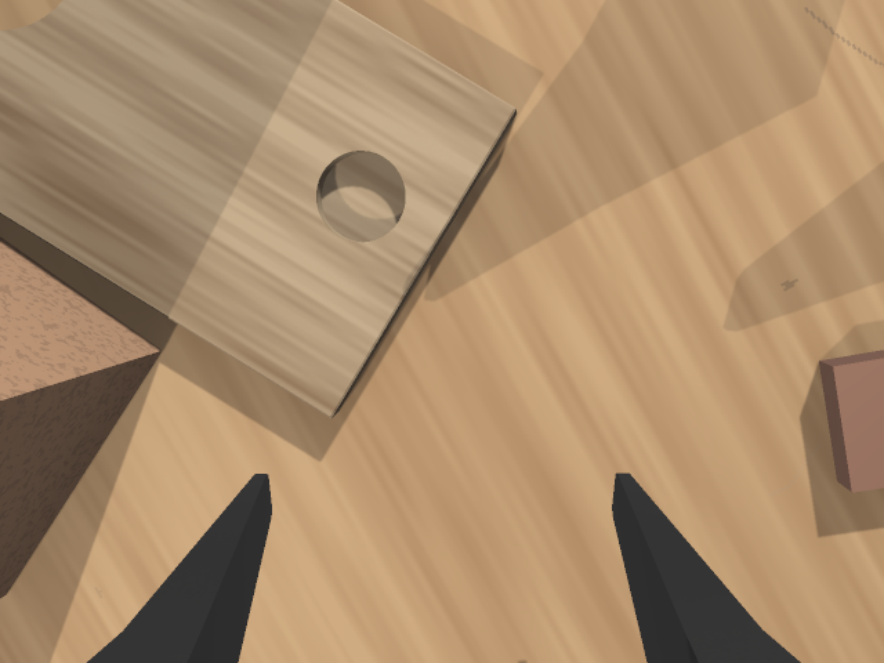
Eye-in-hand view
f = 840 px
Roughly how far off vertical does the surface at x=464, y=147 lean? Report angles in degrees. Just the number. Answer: 90
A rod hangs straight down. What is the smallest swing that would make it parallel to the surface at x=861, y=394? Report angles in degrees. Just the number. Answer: 90
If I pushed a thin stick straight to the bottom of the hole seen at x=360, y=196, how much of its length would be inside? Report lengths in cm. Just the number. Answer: 0.6
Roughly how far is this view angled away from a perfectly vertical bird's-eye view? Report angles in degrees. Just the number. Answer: 8
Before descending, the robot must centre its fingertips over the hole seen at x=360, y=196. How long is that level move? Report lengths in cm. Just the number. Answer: 6.6
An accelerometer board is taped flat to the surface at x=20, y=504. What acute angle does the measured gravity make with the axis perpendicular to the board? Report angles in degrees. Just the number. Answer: 90
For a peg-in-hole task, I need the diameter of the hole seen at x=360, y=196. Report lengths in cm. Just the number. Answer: 2.2
